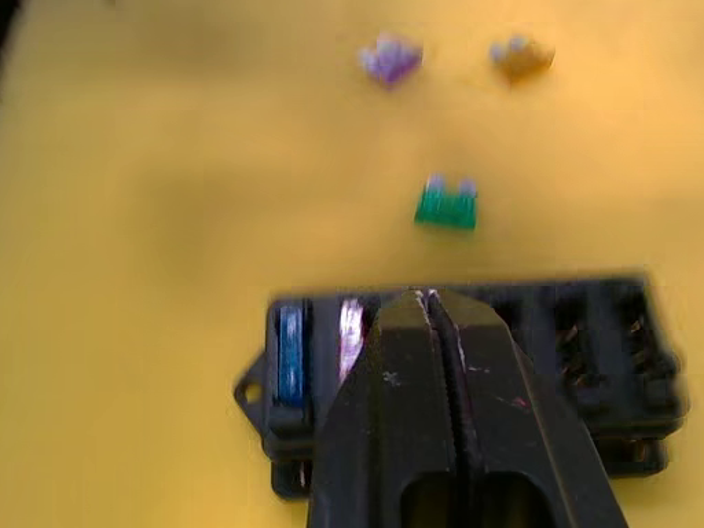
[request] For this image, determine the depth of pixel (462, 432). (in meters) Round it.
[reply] 0.06 m
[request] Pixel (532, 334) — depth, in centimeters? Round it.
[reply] 12 cm
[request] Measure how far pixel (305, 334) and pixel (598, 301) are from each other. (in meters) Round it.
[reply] 0.07 m
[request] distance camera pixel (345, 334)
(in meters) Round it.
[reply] 0.12 m
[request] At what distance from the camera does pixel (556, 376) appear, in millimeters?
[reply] 112 mm
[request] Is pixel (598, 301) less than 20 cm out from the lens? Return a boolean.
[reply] true
